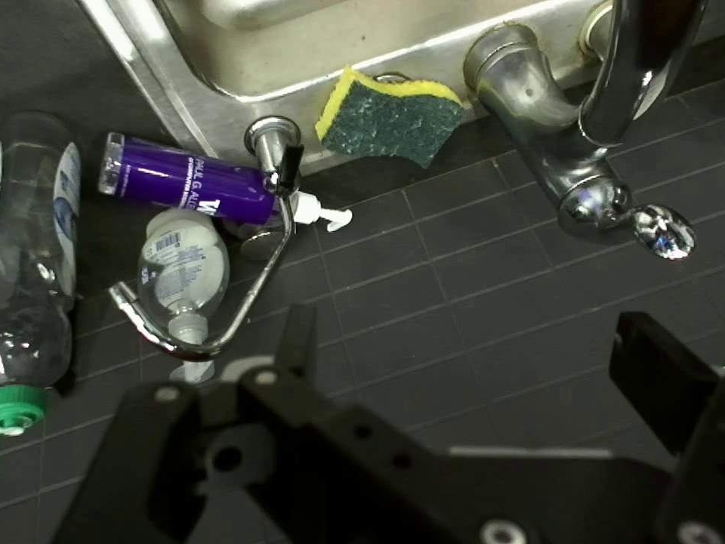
<question>How far away does the point at (388, 62) sit from the point where this was shot?
(a) 1987 millimetres
(b) 203 millimetres
(c) 434 millimetres
(d) 929 millimetres</question>
<answer>(c)</answer>
<question>camera to the point at (578, 517) distance pls
(a) 40 millimetres
(b) 20 millimetres
(c) 168 millimetres
(d) 82 millimetres</question>
<answer>(d)</answer>
<question>Estimate the camera's range to the point at (126, 377).
(a) 551 millimetres
(b) 130 millimetres
(c) 1131 millimetres
(d) 268 millimetres</question>
<answer>(a)</answer>
